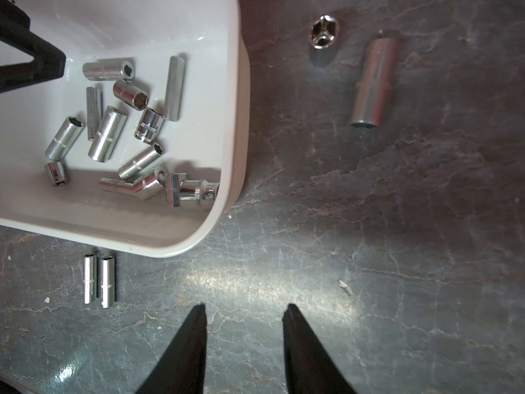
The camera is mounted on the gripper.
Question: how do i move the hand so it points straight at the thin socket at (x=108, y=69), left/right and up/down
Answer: Go 12.6 centimetres to the left and 9.2 centimetres up.

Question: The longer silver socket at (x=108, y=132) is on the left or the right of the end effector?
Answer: left

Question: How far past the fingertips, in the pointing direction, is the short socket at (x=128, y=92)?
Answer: 14.5 centimetres along the approach axis.

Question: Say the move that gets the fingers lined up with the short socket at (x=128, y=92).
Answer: The offset is 10.0 centimetres to the left and 7.5 centimetres up.

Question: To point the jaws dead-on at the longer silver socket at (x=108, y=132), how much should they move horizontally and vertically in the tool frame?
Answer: To line the gripper up with the longer silver socket at (x=108, y=132) in its own frame, it should move 12.7 centimetres to the left and 4.2 centimetres up.

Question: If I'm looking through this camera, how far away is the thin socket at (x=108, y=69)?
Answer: Approximately 20.6 centimetres.

